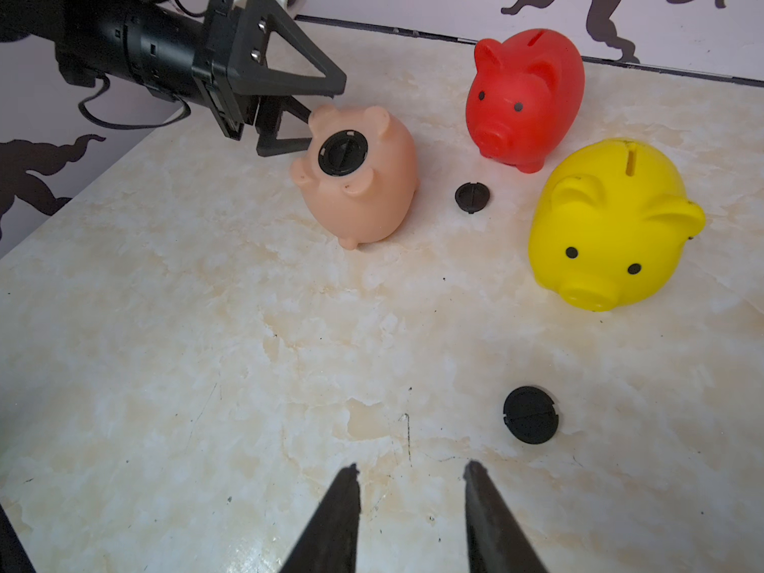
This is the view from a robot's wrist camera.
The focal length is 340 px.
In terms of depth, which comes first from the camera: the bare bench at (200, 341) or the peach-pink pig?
The peach-pink pig.

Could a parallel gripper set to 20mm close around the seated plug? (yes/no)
No.

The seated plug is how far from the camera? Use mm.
Approx. 287mm.

